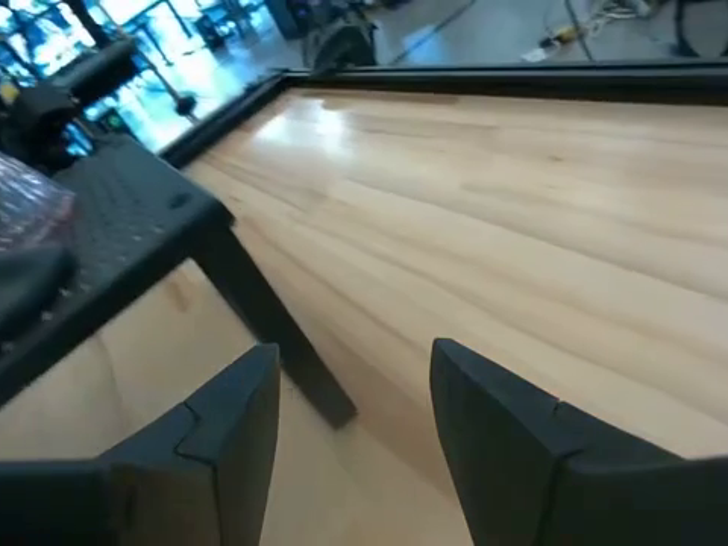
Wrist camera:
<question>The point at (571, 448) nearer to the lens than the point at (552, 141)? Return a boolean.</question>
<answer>True</answer>
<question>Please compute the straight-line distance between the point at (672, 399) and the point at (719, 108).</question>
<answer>19.7 centimetres</answer>
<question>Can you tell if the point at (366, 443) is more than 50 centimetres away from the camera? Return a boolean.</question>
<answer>False</answer>
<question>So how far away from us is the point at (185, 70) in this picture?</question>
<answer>486.8 centimetres</answer>
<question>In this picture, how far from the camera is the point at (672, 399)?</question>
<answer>19.5 centimetres</answer>
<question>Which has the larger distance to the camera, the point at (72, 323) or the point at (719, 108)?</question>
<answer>The point at (719, 108)</answer>
